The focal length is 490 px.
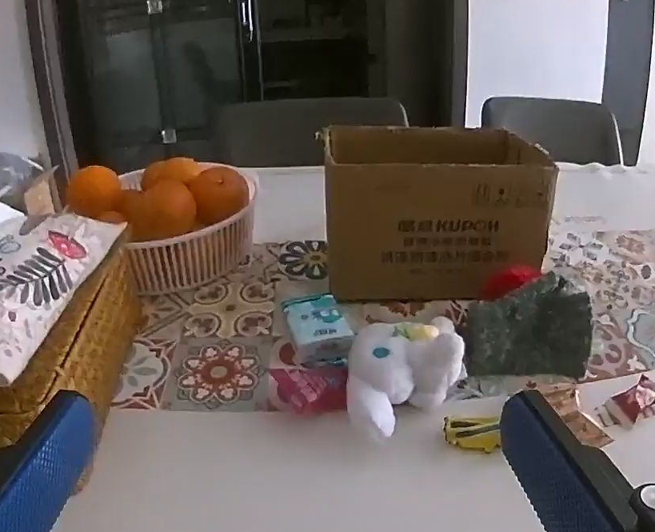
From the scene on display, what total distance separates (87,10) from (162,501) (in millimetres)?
1794

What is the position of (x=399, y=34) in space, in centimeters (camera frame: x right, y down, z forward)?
(28.8, -89.1, 173.7)

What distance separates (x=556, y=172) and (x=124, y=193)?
0.520 meters

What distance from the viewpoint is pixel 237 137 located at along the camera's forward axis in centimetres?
89.2

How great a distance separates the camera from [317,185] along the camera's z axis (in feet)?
2.665

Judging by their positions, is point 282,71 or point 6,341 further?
point 282,71

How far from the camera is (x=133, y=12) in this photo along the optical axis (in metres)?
1.517

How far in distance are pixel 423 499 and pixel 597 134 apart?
3.215 ft

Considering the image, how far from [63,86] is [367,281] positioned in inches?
66.01

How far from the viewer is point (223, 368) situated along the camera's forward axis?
438 millimetres

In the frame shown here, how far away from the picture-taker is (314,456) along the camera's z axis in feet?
1.157

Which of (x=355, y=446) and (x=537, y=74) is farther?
(x=537, y=74)

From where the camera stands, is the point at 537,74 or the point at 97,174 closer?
the point at 97,174

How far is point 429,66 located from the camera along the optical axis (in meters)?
1.792

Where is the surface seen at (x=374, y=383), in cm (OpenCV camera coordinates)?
(3.5, 8.7, 35.6)

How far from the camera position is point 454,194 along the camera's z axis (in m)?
0.455

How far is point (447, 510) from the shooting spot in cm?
30.6

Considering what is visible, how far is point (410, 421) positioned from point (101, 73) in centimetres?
176.5

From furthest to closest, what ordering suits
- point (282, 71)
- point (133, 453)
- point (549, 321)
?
point (282, 71) > point (549, 321) > point (133, 453)

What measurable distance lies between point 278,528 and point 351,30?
1.806 m

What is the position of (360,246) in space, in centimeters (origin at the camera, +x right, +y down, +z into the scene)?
(3.2, -1.9, 48.5)

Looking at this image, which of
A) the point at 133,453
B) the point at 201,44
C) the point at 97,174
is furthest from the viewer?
the point at 201,44

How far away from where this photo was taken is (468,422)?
0.347 metres
